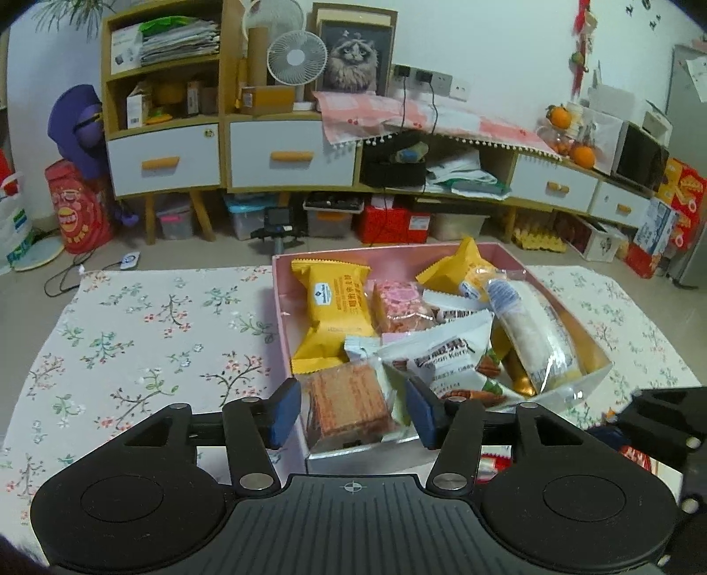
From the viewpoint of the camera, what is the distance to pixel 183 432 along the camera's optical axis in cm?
7.6

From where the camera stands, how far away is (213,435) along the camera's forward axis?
0.277 feet

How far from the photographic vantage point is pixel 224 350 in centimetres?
25.7

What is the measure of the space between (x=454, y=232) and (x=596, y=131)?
0.851m

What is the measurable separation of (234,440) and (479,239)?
50.00 inches

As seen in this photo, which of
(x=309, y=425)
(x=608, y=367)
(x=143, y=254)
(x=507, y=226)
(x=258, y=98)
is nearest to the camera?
(x=309, y=425)

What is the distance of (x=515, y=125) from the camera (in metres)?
0.973

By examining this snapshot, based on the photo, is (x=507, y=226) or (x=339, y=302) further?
(x=507, y=226)

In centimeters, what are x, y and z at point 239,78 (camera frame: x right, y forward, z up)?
(-35.2, 78.8, 69.3)

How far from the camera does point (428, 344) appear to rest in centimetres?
20.4

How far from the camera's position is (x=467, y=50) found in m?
0.917

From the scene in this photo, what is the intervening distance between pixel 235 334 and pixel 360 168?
0.794m

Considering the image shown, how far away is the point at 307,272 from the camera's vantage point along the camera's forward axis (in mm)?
279

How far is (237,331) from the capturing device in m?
0.276

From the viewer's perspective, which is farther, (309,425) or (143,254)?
(143,254)

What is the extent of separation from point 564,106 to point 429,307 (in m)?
1.409

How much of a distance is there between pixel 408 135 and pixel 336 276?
78.0cm

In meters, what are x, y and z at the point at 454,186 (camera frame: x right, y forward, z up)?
(0.315, 0.967, 0.377)

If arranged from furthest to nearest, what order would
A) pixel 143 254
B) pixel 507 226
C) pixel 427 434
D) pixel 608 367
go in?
pixel 507 226, pixel 143 254, pixel 608 367, pixel 427 434

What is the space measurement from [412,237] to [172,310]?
923 mm

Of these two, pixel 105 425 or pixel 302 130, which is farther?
pixel 302 130

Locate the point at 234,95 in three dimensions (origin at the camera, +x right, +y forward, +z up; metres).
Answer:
(-0.355, 0.784, 0.619)

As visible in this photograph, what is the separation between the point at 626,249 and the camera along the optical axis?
1.264 meters
